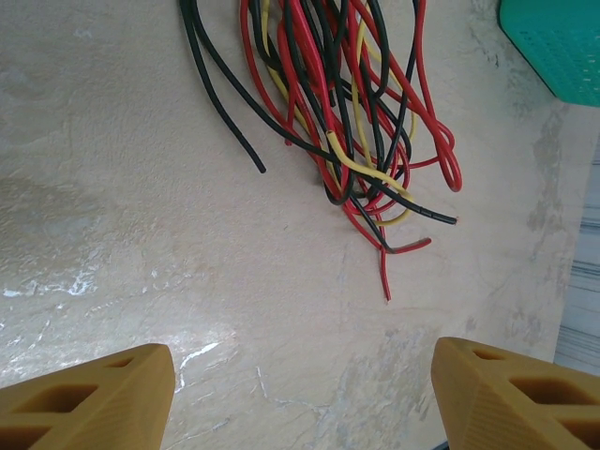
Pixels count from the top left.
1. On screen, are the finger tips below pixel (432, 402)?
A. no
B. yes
A.
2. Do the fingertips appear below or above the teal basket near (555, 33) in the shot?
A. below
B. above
A.
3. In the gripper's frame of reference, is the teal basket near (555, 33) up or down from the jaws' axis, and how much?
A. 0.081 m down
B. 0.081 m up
B.
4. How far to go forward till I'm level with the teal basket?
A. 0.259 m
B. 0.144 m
A.
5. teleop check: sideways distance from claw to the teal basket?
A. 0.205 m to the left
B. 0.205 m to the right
B.
